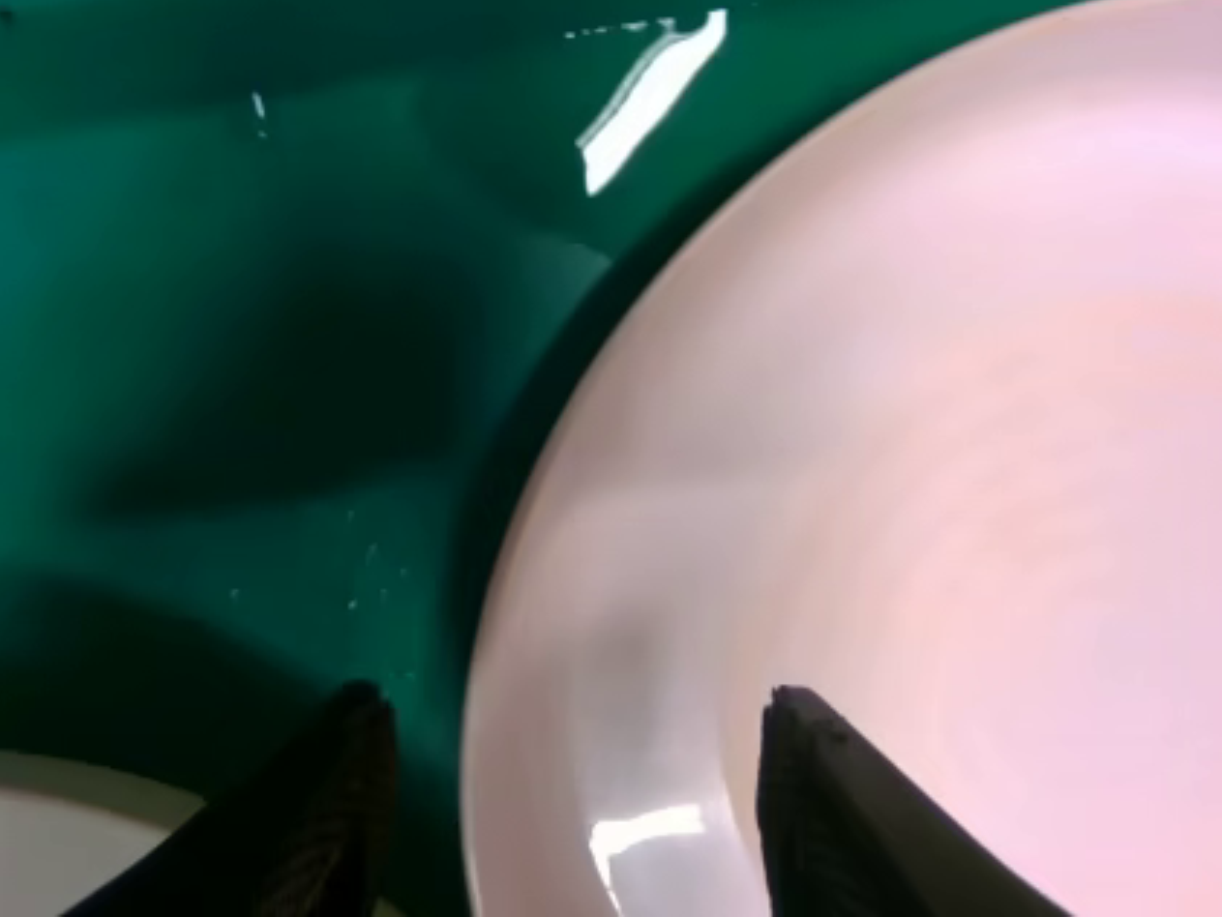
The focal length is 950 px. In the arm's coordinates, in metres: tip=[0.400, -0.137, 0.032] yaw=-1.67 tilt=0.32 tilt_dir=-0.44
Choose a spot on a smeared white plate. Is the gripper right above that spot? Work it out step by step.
Smeared white plate: at (1011, 454)
Going straight down, the gripper lands at: (548, 623)
Gap right in the image ~ 0.065 m
Gap up in the image ~ 0.021 m
Image right, in the arm's axes = (cos(yaw), sin(yaw)) = (cos(-1.67), sin(-1.67)) = (-0.099, -0.995)
Image up, in the arm's axes = (-sin(yaw), cos(yaw)) = (0.995, -0.099)
Move = gap right * image right + gap up * image up = 0.065 * (-0.099, -0.995) + 0.021 * (0.995, -0.099) = (0.014, -0.067) m
Goal = tip + move = (0.400, -0.137) + (0.014, -0.067) = (0.414, -0.204) m
Distance to move = sqrt(0.014**2 + (-0.067)**2) = 0.068 m
Lined up (within 0.02 m)? 0.068 >= 0.02, so no
